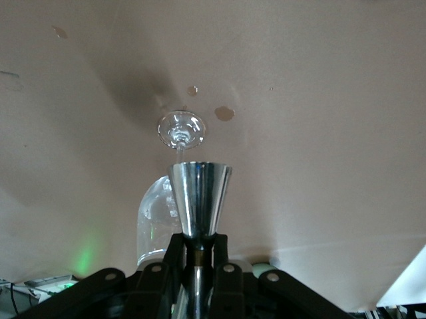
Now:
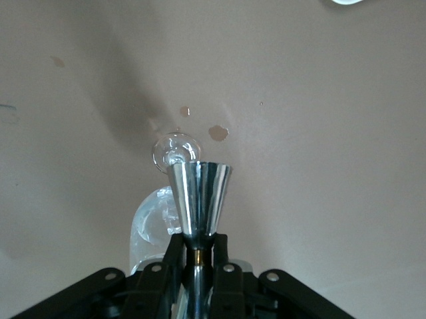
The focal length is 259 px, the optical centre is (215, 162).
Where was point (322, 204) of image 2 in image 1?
[316, 182]
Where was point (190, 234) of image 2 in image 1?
moved
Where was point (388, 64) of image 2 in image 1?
[411, 59]
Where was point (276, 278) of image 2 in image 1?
on the gripper
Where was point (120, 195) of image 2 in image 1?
[125, 161]
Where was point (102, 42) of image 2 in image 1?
[107, 15]
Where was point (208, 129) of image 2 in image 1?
[215, 110]
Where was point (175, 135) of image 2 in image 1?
[181, 113]
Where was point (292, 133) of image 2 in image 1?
[298, 118]
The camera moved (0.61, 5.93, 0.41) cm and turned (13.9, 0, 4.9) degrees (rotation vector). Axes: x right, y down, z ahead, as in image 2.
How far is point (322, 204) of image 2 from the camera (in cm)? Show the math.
Same point in image 1: (316, 182)
Lens distortion: small
With the camera's turn undone = (316, 182) rotated by (-13.9, 0, -4.9) degrees = (325, 238)
Disparity in y = 238 - 204 = 34 px
Pixels from centre = 238 - 162 = 76 px
Depth = (focal length × move down - pixels from centre × move ahead) / disparity = (259 × 5.93 - 76 × 0.41) / 34 = (1535.87 - 31.16) / 34 = 1504.71 / 34 = 44.3 cm
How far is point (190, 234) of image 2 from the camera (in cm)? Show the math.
Same point in image 1: it moved, so can't triangulate
Estimated depth ≈ 14.9 cm
